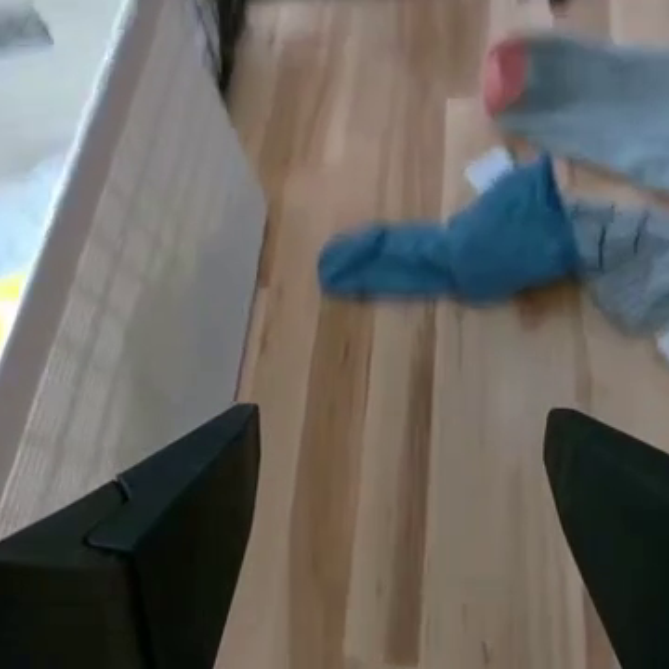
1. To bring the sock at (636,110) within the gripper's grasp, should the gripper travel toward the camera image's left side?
no
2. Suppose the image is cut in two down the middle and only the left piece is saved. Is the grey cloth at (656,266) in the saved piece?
no
